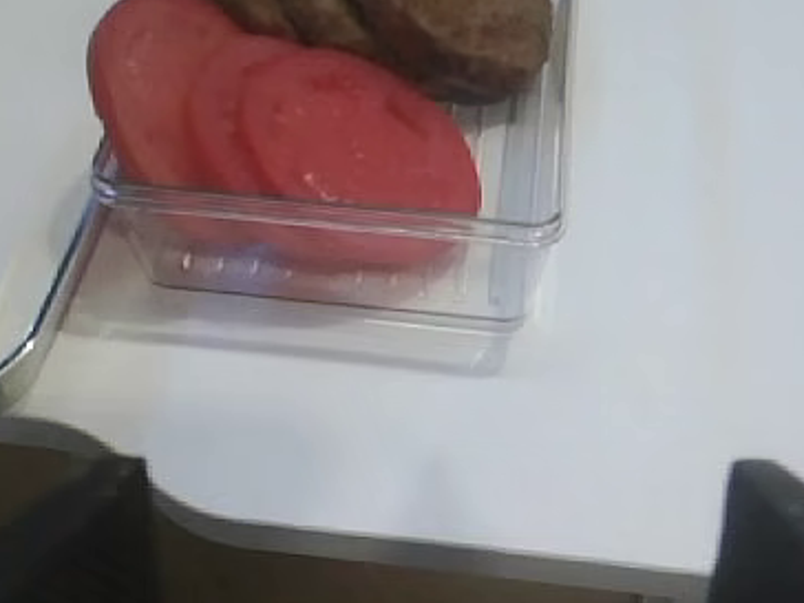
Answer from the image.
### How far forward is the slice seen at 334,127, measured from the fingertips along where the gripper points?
23.1 centimetres

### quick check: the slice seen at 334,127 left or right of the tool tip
left

